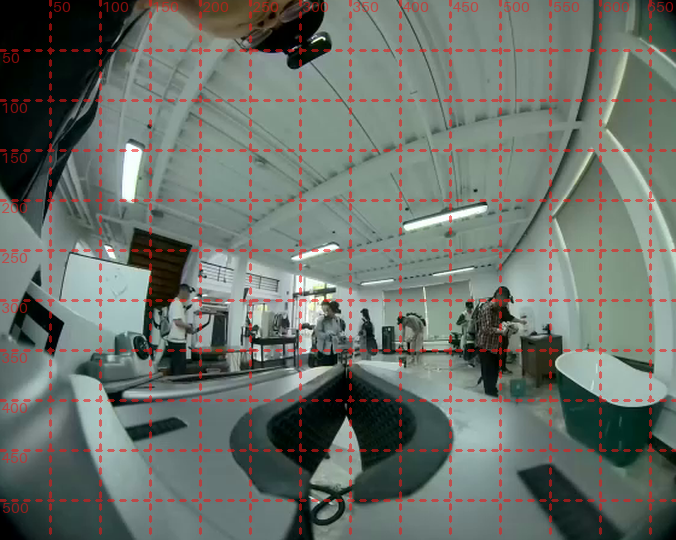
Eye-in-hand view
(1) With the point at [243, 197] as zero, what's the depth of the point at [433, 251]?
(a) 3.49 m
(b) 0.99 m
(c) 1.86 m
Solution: c
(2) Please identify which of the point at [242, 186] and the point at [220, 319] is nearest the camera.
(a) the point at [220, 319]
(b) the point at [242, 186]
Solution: b
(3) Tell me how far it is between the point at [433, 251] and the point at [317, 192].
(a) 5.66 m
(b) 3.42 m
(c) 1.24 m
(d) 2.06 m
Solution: b
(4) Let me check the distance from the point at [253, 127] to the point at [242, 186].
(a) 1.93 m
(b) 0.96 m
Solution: b
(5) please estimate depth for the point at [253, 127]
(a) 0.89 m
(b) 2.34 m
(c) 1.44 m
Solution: c
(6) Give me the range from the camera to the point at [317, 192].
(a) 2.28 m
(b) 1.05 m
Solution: a
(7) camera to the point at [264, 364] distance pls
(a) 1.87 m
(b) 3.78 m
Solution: b
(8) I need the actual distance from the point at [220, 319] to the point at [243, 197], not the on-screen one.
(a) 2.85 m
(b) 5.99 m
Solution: a
